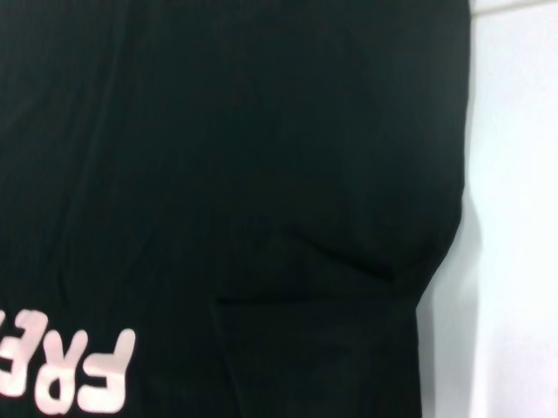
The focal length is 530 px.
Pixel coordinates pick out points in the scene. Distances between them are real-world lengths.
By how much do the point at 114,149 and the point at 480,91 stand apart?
250 mm

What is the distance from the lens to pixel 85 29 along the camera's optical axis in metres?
0.467

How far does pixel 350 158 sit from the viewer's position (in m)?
0.296

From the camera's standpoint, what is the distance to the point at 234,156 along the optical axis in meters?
0.333

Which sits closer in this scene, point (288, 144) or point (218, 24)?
point (288, 144)

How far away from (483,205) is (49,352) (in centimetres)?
26.8

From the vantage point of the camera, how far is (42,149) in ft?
1.387

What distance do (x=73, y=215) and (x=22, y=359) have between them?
100mm

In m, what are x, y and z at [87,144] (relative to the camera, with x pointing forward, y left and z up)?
(0.401, 0.148, 0.049)

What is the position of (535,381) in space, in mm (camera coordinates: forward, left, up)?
(217, -102, -70)

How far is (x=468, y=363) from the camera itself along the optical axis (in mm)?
230

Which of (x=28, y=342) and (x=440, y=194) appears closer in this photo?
(x=440, y=194)

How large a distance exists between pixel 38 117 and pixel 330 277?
305 millimetres

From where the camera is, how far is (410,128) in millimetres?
287

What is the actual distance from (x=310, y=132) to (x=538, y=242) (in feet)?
0.454

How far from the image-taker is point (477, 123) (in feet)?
0.896

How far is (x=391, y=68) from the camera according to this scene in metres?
0.309

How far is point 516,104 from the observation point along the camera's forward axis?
26.9 cm

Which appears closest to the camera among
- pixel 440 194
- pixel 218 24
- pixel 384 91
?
pixel 440 194

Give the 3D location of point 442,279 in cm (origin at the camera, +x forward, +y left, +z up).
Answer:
(24.9, -7.4, -3.2)

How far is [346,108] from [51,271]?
0.740 feet

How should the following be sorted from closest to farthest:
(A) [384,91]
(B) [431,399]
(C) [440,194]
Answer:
(B) [431,399]
(C) [440,194]
(A) [384,91]
